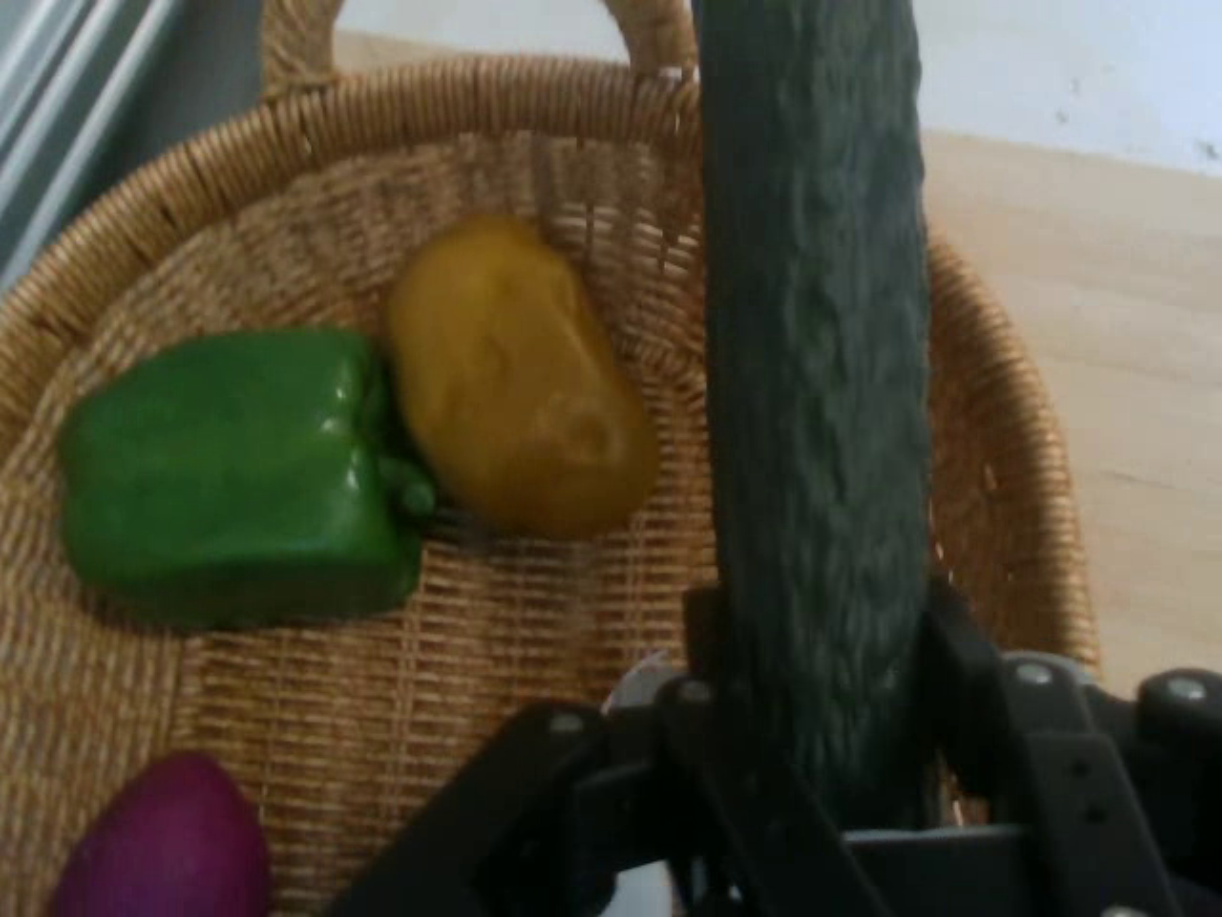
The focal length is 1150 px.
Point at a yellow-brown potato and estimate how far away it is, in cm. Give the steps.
Location: (516, 383)
Edge pixels: (433, 239), (590, 538)
Apparent size = √((590 - 433)² + (538 - 239)²) = 338 px
Physical size ≈ 8.5 cm
Distance = focal length × physical size / apparent size = 1150 × 8.5 / 338 = 28.9 cm
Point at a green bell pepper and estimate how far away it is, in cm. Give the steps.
Location: (241, 480)
Edge pixels: (64, 500), (420, 462)
Apparent size = √((420 - 64)² + (500 - 462)²) = 358 px
Physical size ≈ 8.3 cm
Distance = focal length × physical size / apparent size = 1150 × 8.3 / 358 = 26.7 cm
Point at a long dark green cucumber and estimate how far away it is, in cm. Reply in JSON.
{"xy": [818, 363], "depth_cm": 14.5}
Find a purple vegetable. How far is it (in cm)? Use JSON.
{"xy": [165, 843], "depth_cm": 25.6}
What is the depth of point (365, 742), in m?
0.295
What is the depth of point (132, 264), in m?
0.292
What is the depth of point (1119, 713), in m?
0.143
